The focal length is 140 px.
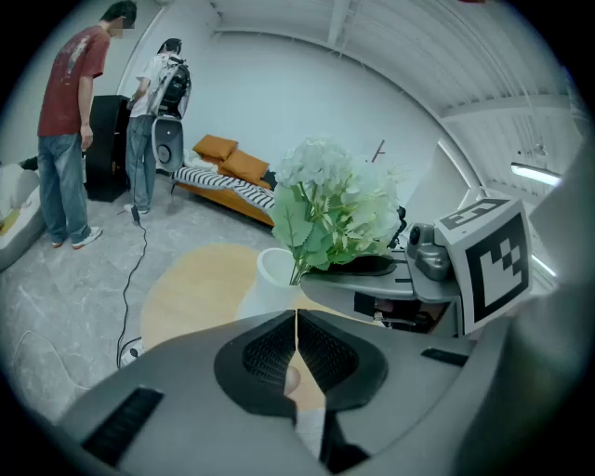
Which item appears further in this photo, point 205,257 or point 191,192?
point 191,192

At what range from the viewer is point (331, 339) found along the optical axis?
7.4 centimetres

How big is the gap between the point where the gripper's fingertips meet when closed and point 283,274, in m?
0.11

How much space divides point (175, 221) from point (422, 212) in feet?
11.63

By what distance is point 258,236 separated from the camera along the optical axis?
60.68 inches

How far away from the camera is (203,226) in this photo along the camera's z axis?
4.093 feet

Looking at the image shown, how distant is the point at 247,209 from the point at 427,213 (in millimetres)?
2961

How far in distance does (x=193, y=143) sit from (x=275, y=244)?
2.03 m

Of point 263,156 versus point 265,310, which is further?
point 263,156

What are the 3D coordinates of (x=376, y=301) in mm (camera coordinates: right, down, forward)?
(57, 45, 88)

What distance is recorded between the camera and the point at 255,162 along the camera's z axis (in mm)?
1706

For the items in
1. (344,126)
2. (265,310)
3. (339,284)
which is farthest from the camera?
(344,126)

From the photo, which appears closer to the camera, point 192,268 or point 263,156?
point 192,268

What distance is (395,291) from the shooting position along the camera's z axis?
78 mm

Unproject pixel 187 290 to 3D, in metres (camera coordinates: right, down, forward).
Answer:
(-0.288, 0.134, 0.303)

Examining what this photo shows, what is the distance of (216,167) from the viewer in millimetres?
1589

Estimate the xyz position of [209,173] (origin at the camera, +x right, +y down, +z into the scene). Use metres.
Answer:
(-1.079, -0.818, 1.484)

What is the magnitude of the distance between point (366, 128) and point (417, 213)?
1.66 meters

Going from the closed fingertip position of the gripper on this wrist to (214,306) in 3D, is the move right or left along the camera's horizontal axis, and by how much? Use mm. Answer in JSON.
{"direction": "left", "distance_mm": 219}

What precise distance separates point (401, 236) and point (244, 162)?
91.62 inches

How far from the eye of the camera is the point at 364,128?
1548 millimetres

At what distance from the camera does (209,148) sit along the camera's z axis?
1495 mm

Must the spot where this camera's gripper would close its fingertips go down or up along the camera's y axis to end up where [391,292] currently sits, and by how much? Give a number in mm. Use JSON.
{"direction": "up", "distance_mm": 19}

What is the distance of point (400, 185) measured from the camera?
184.7 cm

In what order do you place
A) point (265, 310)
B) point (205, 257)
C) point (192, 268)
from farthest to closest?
point (205, 257) → point (192, 268) → point (265, 310)

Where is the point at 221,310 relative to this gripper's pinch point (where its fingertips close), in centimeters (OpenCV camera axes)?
(-19.8, 12.8, 20.0)

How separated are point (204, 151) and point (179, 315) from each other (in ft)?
6.74
